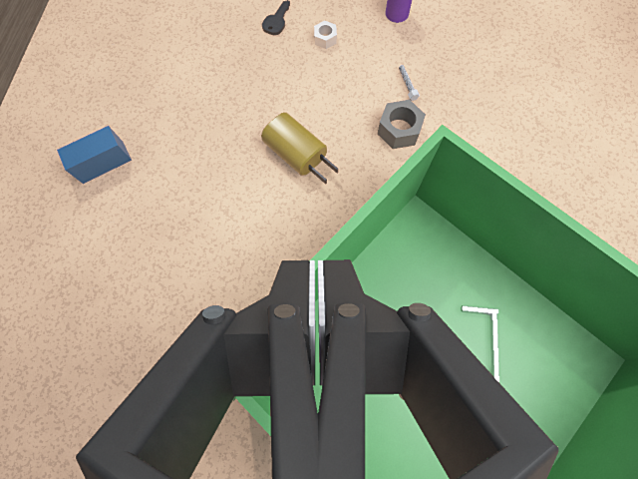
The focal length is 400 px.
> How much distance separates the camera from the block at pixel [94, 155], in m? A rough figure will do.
0.30
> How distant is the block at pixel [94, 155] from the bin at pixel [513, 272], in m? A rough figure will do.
0.32
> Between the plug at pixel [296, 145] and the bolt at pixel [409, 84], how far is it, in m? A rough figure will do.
0.11
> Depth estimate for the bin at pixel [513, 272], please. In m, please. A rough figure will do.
0.28
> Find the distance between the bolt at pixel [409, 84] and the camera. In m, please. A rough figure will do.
0.33
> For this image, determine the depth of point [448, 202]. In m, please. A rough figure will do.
0.28
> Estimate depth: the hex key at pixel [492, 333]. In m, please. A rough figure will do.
0.27
